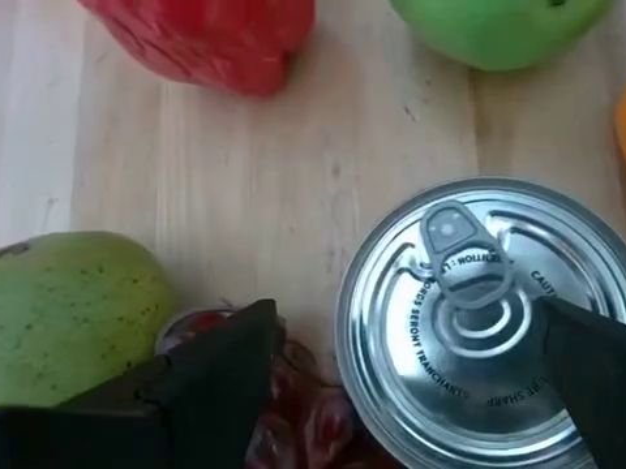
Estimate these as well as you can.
Q1. In the camera image, which side of the red pepper at (213, 43), left or right, is the one nearer the gripper?
A1. Right

Q2. In the camera's view, should the gripper head right or left to get from the can at (491, 242) to the red pepper at (213, 43)?
A2. Left

Q3. Does a band rising from the image's bottom edge touch the red pepper at (213, 43) before it touches the can at (491, 242)?
A3. No

